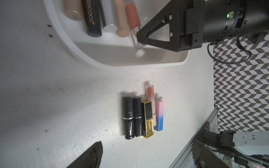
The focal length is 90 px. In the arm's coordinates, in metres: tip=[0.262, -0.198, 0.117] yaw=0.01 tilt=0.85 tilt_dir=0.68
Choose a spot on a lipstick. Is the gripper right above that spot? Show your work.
Lipstick: pixel (133, 16)
Where the gripper would land: (106, 120)
Offset right in the picture: about 0.037 m
Offset up in the picture: about 0.181 m
Picture right, in the arm's axes = (cos(yaw), sin(yaw)) = (cos(0.01), sin(0.01)) = (1.000, 0.010)
Picture up, in the arm's axes = (-sin(yaw), cos(yaw)) = (-0.010, 1.000)
Move = offset right * picture right + offset up * picture up = 0.037 * (1.000, 0.010) + 0.181 * (-0.010, 1.000) = (0.035, 0.181) m
Goal = tip + move = (0.262, -0.198) + (0.035, 0.181) = (0.297, -0.017) m
Length of the move = sqrt(0.035^2 + 0.181^2) = 0.184 m
Lined up (within 0.02 m)? 0.184 >= 0.02, so no
